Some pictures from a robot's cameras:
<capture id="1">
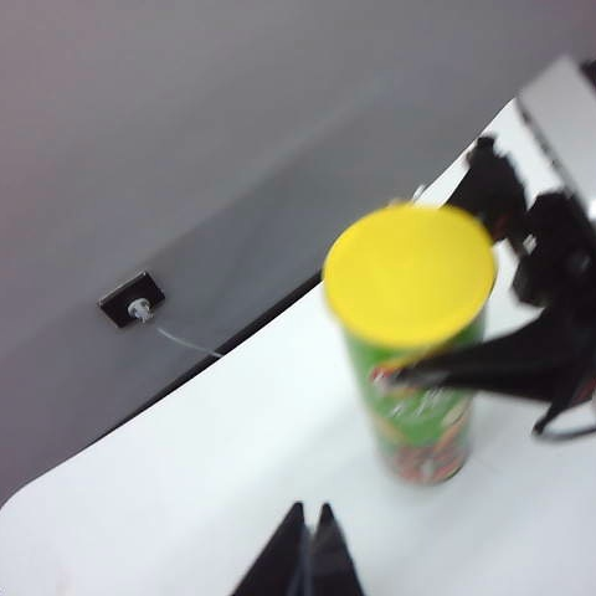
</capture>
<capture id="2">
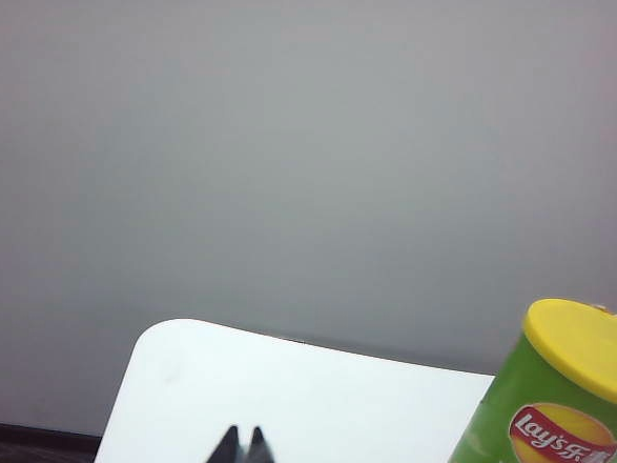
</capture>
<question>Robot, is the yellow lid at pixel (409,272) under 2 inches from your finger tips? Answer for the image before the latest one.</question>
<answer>No</answer>
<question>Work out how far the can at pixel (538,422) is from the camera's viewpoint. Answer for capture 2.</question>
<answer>About 8.8 inches</answer>
